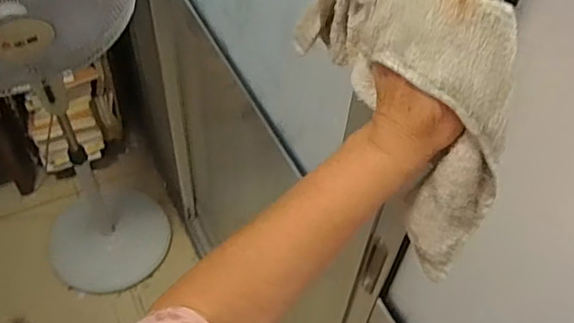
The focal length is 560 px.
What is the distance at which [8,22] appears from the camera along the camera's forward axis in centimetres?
79.5

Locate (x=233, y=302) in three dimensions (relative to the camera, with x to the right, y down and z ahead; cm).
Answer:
(-3.9, 10.2, 39.8)

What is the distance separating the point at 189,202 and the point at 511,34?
4.499ft

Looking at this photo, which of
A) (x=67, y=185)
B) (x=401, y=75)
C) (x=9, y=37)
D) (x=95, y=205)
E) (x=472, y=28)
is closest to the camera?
(x=472, y=28)

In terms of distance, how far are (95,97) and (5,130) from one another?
278 mm

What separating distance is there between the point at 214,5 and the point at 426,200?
0.607 m

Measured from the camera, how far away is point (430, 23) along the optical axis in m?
0.364

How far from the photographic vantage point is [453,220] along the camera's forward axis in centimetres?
42.4

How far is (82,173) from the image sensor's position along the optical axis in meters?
1.772

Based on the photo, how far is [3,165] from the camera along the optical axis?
171.4 cm

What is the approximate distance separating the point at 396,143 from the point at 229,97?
105.8 centimetres

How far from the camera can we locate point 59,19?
91.3cm

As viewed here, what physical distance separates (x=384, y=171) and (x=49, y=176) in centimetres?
166.2

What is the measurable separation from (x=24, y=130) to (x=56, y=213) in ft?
0.966

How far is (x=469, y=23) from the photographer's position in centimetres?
34.9

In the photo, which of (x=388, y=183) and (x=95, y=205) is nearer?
(x=388, y=183)

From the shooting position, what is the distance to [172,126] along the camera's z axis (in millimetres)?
1426

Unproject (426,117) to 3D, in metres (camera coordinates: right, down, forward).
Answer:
(0.094, -0.030, 0.384)

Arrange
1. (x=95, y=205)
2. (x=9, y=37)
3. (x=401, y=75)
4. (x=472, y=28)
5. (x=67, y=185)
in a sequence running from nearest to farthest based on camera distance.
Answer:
1. (x=472, y=28)
2. (x=401, y=75)
3. (x=9, y=37)
4. (x=95, y=205)
5. (x=67, y=185)

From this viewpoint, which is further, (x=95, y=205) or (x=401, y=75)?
(x=95, y=205)

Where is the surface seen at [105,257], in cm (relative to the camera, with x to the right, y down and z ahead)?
(-55.6, 29.4, 166.5)

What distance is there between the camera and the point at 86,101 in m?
1.670

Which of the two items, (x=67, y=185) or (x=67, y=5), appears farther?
(x=67, y=185)
